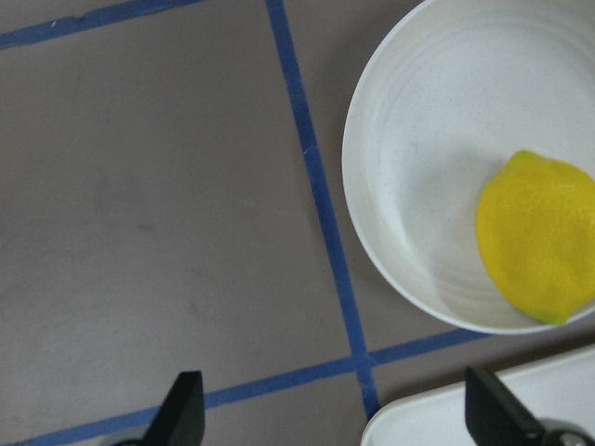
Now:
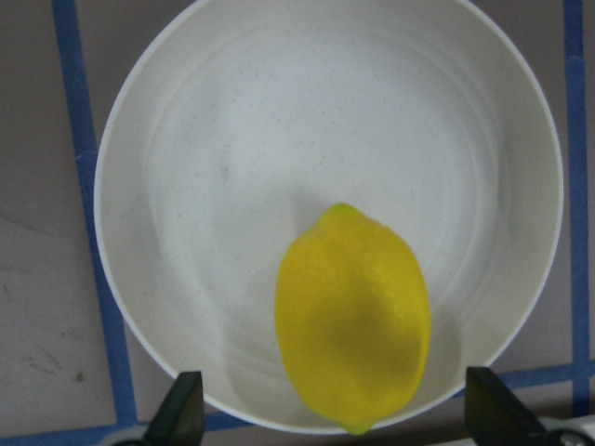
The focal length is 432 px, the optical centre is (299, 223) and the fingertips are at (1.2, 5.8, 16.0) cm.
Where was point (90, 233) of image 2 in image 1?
[320, 208]
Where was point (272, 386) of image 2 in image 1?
[475, 305]
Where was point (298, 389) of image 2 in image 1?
[508, 296]
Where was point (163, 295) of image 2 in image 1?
[384, 245]
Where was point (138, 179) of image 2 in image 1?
[358, 160]
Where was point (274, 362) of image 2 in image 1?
[472, 288]
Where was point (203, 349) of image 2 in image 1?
[419, 283]
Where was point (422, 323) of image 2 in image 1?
out of view
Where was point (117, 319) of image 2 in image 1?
[345, 272]
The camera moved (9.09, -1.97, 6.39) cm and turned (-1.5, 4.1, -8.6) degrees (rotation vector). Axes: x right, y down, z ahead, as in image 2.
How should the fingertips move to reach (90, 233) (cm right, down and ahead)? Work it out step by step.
Match in image 1: (320, 208)
Lens distortion: small
Without the rotation = (320, 208) rotated by (1.5, -4.1, 8.6) degrees = (292, 198)
Parallax in x = 292 - 90 = 202 px
Pixels from centre = 292 - 299 = -7 px
Depth = (focal length × move right - pixels from centre × move ahead) / parallax = (432 × 9.09 - (-7) × 6.39) / 202 = (3926.88 - (-44.73)) / 202 = 3971.61 / 202 = 19.7 cm
Right of the camera = (x - centre x) × depth / focal length = (90 - 299) × 19.7 / 432 = -9.5 cm
Down from the camera = (y - centre y) × depth / focal length = (233 - 223) × 19.7 / 432 = 0.5 cm
Offset = (right, down, depth) - fingertips = (-9.5, 0.5, 19.7) - (1.2, 5.8, 16.0) = (-10.7, -5.3, 3.7) cm
Between the fingers? no
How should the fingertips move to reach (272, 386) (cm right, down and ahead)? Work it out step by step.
Match in image 1: (475, 305)
Lens distortion: small
Without the rotation = (475, 305) rotated by (1.5, -4.1, 8.6) degrees = (426, 314)
Parallax in x = 426 - 272 = 154 px
Pixels from centre = 426 - 299 = 127 px
Depth = (focal length × move right - pixels from centre × move ahead) / parallax = (432 × 9.09 - 127 × 6.39) / 154 = (3926.88 - 811.53) / 154 = 3115.35 / 154 = 20.2 cm
Right of the camera = (x - centre x) × depth / focal length = (272 - 299) × 20.2 / 432 = -1.3 cm
Down from the camera = (y - centre y) × depth / focal length = (386 - 223) × 20.2 / 432 = 7.6 cm
Offset = (right, down, depth) - fingertips = (-1.3, 7.6, 20.2) - (1.2, 5.8, 16.0) = (-2.5, 1.8, 4.2) cm
Between the fingers? no
